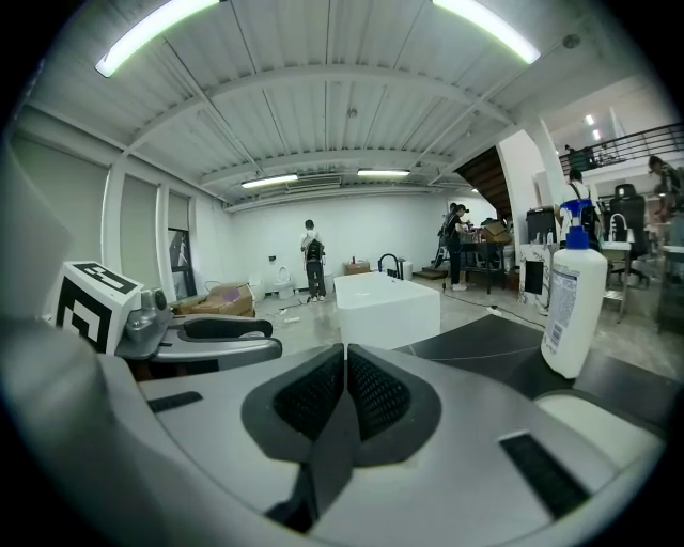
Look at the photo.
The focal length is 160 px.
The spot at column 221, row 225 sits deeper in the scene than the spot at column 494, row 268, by 1.2 m.
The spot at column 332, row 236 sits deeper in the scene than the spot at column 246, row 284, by 2.0 m.
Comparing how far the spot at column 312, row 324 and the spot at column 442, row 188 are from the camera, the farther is the spot at column 442, row 188.
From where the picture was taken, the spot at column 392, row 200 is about 4.7 m away.
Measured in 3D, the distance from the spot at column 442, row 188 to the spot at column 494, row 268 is 3.1 m.
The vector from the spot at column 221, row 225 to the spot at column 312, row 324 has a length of 3.8 m.
